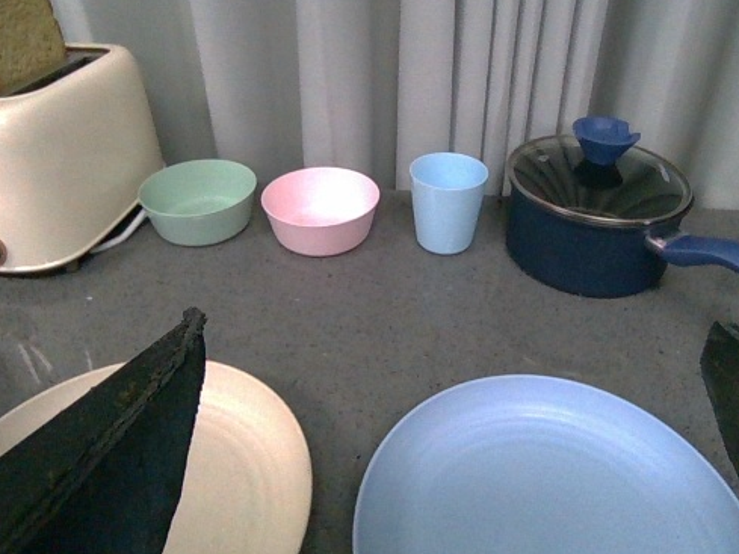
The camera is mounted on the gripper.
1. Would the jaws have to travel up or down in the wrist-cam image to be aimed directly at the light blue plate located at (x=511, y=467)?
down
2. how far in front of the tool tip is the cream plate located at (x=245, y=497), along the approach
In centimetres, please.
14.5 centimetres
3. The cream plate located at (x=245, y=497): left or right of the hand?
left
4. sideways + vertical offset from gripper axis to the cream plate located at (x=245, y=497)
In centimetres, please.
10.0 centimetres left, 26.1 centimetres down
